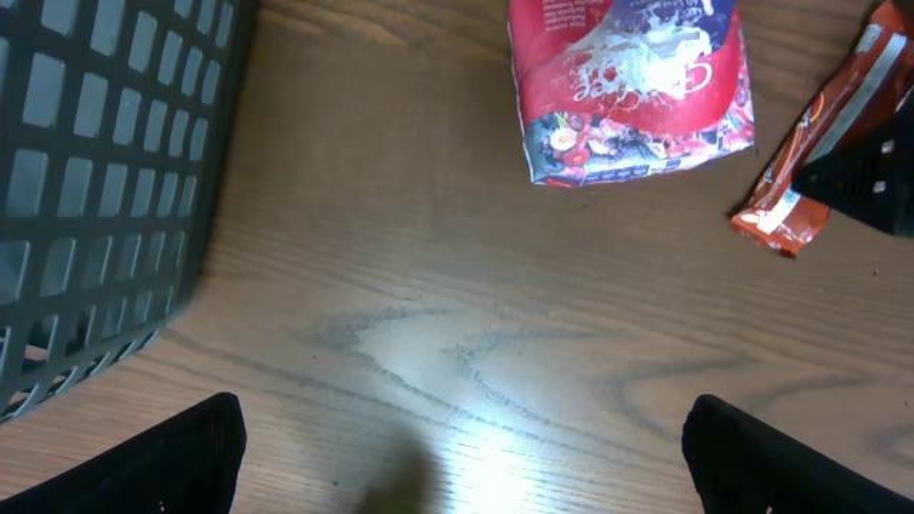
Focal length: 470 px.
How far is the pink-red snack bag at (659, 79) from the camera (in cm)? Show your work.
Physical span ≈ 13.3 cm
Edges: (519, 96), (747, 70)
Span in the image = √((747 − 519)² + (96 − 70)²) = 229 px
Depth = focal length × physical span / span in the image = 470 × 13.3 / 229 = 27.3 cm
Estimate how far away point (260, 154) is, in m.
0.341
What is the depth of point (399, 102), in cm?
33.3
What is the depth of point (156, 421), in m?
0.359
